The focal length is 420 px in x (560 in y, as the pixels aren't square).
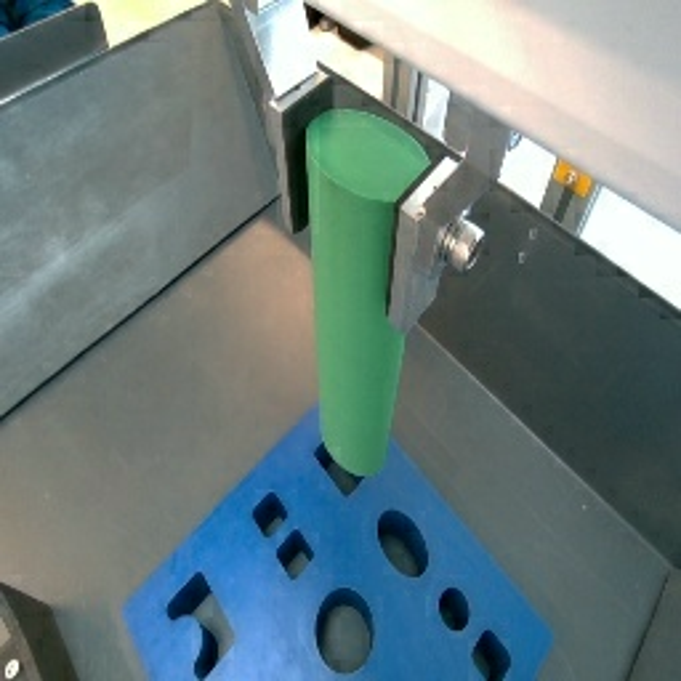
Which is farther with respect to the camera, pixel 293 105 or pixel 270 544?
pixel 270 544

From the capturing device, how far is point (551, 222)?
33.4 cm

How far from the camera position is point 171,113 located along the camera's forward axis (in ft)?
1.718

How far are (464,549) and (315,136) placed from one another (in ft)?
0.927

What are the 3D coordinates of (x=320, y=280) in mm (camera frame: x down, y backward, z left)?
(-16, -146, 4)

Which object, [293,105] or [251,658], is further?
[251,658]

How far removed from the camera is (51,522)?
0.388 metres

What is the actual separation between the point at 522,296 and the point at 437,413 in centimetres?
12.3

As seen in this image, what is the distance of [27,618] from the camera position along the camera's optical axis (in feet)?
1.026

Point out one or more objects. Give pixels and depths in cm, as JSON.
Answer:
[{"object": "grip", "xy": [355, 214], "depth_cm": 12.0}]

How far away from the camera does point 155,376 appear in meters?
0.461

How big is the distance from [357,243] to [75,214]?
0.466m

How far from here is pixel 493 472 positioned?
0.406 meters

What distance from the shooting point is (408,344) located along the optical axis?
1.566ft

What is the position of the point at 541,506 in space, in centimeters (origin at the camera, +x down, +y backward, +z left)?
(11.8, -39.0, -19.7)

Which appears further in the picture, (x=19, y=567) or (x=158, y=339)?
(x=158, y=339)

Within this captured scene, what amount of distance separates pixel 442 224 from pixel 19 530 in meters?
0.451

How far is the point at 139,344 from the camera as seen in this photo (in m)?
0.481
